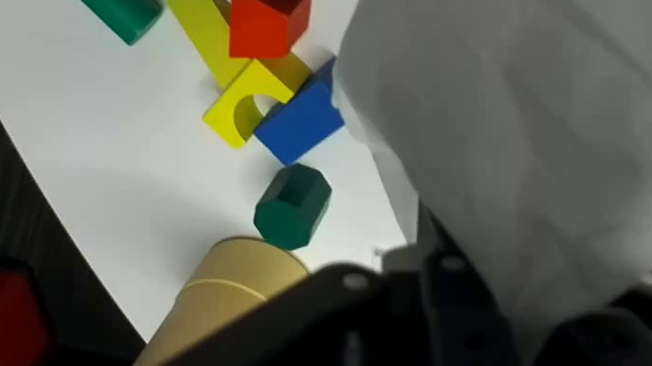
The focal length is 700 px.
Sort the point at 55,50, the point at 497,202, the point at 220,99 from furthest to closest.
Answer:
the point at 55,50 → the point at 220,99 → the point at 497,202

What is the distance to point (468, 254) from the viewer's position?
0.407ft

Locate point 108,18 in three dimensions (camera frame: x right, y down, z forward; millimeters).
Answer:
(-126, -95, 401)

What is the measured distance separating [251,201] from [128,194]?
0.338 ft

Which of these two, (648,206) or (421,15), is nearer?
(648,206)

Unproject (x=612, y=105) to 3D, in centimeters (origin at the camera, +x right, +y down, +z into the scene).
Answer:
(4.6, -1.2, 11.1)

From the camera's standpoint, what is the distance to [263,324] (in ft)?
0.36

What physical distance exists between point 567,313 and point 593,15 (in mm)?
49

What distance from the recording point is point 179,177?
49.9cm

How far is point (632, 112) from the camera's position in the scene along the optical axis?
110mm

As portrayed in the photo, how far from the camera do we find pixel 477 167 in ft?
0.41

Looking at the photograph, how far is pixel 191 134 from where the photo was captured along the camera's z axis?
1.545 ft

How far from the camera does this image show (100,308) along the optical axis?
2.06m

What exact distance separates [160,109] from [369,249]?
170 millimetres

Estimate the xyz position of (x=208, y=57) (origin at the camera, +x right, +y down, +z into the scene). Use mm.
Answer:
(-69, -74, 408)

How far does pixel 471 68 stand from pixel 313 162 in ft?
1.08

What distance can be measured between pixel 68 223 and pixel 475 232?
50.6 centimetres

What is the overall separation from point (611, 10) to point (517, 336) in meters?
0.06

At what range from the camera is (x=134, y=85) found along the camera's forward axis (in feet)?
1.51

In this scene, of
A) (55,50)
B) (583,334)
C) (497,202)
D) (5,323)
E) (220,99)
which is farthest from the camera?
(5,323)

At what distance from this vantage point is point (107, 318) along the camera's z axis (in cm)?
207.7

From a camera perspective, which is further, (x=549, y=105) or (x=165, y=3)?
(x=165, y=3)
